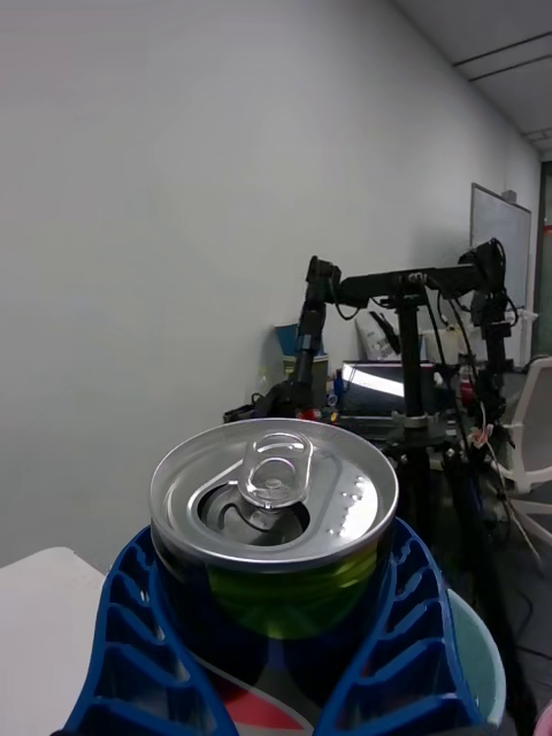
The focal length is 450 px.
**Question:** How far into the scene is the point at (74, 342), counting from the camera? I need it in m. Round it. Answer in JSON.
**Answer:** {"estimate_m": 1.3}

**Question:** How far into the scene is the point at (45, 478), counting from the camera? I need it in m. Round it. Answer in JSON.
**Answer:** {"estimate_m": 1.3}

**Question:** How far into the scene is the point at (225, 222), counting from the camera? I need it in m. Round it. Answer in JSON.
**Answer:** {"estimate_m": 1.7}

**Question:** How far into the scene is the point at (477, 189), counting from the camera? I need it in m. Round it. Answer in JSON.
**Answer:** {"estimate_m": 3.1}

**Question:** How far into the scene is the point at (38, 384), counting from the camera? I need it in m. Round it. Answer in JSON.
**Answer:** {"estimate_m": 1.2}

